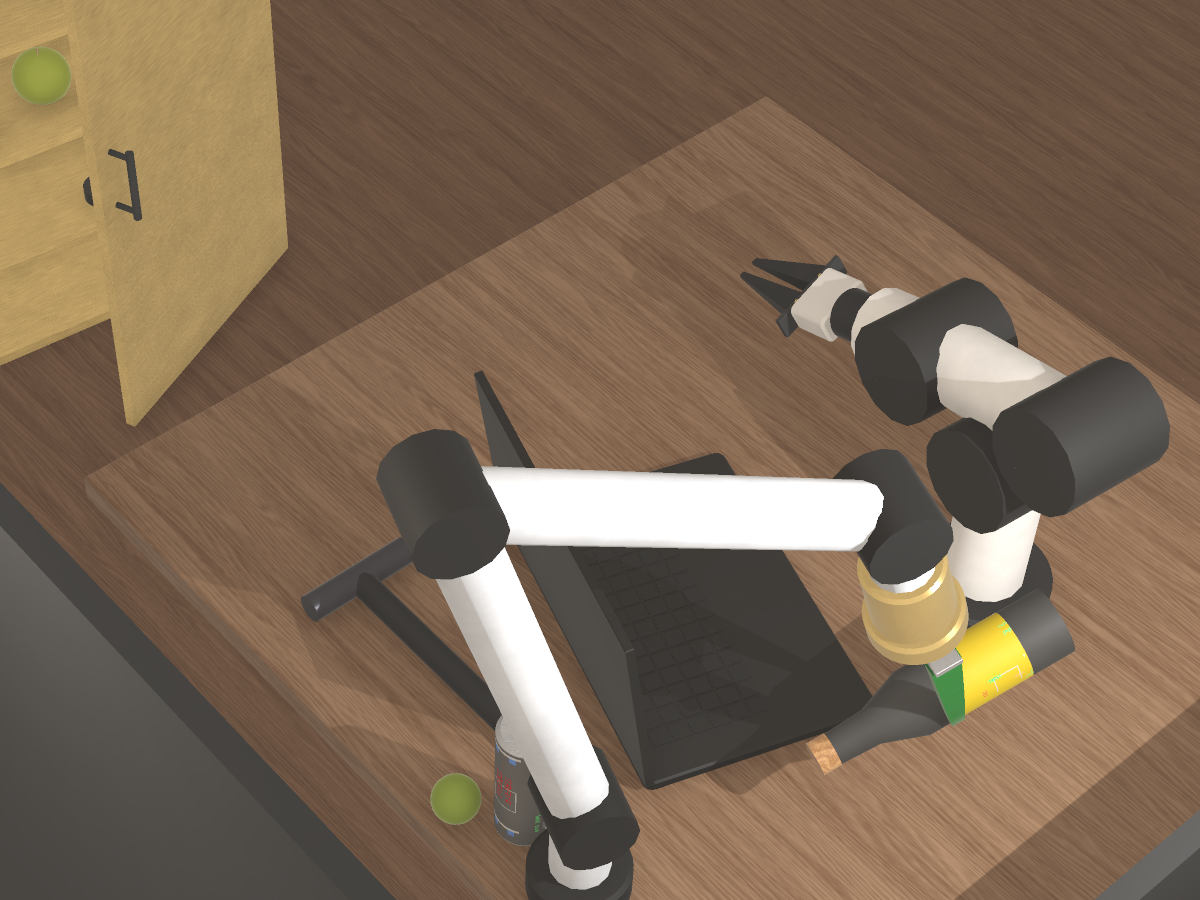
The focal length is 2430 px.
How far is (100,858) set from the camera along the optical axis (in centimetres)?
173.5

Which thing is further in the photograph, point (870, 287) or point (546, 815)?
point (870, 287)

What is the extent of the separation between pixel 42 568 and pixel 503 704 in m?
0.394

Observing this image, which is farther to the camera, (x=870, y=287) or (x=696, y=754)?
(x=870, y=287)

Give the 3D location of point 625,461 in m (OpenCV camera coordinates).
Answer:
(0.025, 0.011, 2.340)

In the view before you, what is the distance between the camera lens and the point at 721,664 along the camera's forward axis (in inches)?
85.15

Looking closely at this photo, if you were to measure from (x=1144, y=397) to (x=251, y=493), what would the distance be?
0.837 meters

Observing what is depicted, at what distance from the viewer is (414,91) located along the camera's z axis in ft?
12.742

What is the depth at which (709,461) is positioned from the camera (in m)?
2.328

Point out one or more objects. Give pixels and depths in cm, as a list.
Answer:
- bottle (985, 676): 198.3 cm
- hammer (401, 622): 216.6 cm

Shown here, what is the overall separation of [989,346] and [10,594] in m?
0.894

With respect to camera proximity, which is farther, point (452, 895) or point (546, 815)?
point (452, 895)

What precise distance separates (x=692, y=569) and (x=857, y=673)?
7.26 inches

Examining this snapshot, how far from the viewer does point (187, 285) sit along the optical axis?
11.018 feet

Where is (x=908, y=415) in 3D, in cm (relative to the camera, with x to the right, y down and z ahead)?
(27.2, -3.0, 214.4)

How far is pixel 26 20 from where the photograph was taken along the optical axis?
312.5 cm

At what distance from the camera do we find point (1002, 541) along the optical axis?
2.133m

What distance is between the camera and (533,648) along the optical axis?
67.58 inches
